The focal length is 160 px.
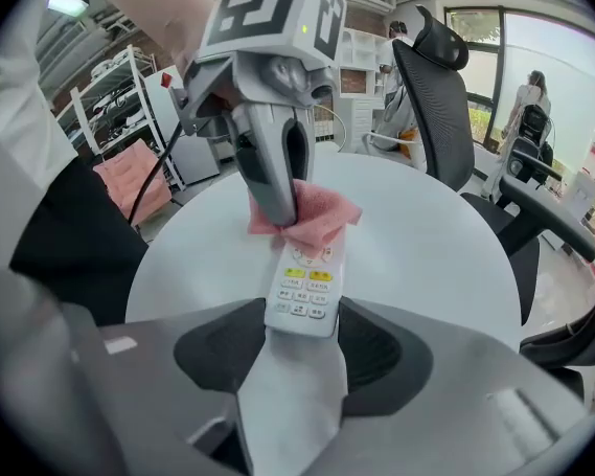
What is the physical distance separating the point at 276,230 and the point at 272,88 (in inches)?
4.43

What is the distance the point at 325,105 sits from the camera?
2.16 metres

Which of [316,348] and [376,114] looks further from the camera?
[376,114]

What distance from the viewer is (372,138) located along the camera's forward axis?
0.82 metres

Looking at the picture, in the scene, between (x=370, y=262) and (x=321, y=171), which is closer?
(x=370, y=262)

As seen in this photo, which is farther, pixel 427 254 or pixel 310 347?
pixel 427 254

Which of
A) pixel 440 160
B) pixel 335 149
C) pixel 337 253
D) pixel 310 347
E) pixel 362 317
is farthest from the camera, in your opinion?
pixel 335 149

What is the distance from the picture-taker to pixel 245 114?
7.4 cm

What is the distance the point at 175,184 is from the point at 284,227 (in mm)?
2585

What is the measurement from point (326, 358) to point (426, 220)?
0.600ft

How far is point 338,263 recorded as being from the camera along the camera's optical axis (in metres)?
0.12

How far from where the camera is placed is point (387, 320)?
0.07 meters

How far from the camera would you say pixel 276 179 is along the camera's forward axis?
0.10 metres

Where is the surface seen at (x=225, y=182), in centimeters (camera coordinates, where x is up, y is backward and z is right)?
(11.2, -29.7, -15.0)

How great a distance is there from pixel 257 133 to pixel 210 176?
2.45 metres

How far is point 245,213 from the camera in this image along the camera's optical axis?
0.715ft

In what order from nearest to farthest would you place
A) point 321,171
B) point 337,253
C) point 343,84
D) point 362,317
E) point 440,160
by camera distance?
1. point 362,317
2. point 337,253
3. point 321,171
4. point 440,160
5. point 343,84

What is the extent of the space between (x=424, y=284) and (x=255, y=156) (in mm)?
166

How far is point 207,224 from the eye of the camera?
213 mm

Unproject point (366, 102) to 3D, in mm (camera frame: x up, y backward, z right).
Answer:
(2062, -1765, 1054)

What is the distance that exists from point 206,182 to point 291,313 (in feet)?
7.89

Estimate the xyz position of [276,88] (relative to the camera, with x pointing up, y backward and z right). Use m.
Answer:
(0.092, -0.072, -0.014)

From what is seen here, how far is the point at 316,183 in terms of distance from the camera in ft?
0.80
